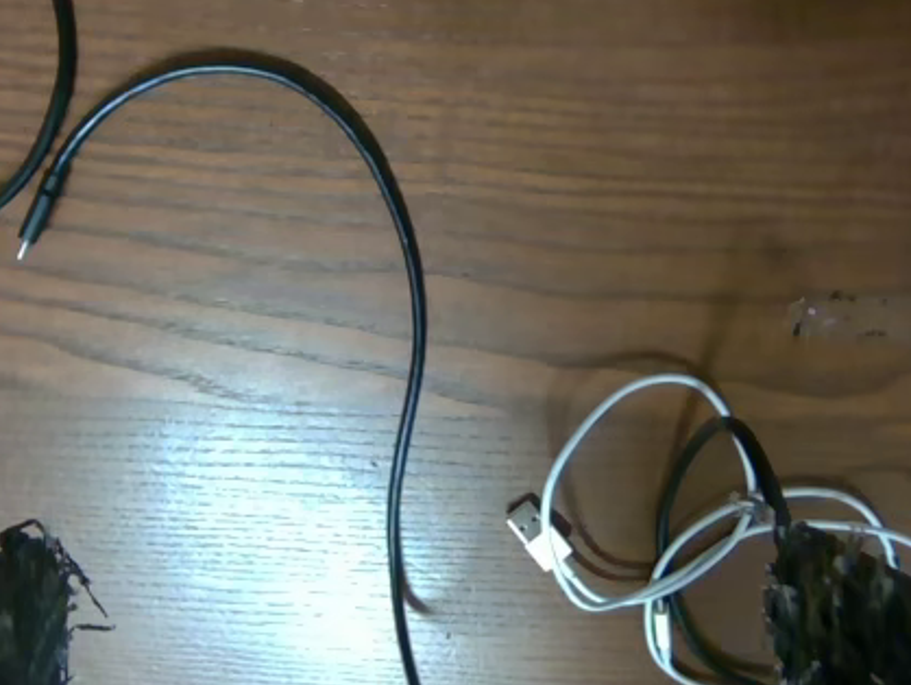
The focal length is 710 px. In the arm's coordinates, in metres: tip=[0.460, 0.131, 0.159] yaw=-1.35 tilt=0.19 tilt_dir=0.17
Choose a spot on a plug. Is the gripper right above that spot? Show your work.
Plug: pixel (526, 522)
Spot straight below the gripper: (399, 331)
Gap right in the picture ≈ 0.050 m
Gap up in the picture ≈ -0.077 m
Picture right, in the arm's axes = (cos(yaw), sin(yaw)) = (cos(-1.35), sin(-1.35)) = (0.219, -0.976)
Picture up, in the arm's axes = (-sin(yaw), cos(yaw)) = (0.976, 0.219)
Move = gap right × picture right + gap up × picture up = 0.050 × (0.219, -0.976) + (-0.077) × (0.976, 0.219) = (-0.064, -0.066) m
New position = tip + move = (0.460, 0.131) + (-0.064, -0.066) = (0.396, 0.065) m
Distance to move = √((-0.064)² + (-0.066)²) = 0.092 m
Lined up (within 0.02 m)? 0.092 ≥ 0.02, so no
